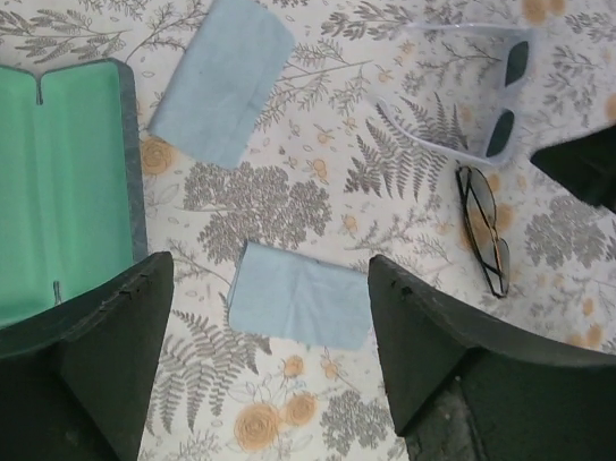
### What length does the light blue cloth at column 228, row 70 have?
About 5 inches.

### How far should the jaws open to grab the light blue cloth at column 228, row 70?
About 3 inches.

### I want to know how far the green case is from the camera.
About 12 inches.

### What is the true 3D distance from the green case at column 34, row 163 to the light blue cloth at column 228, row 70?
About 6 inches.

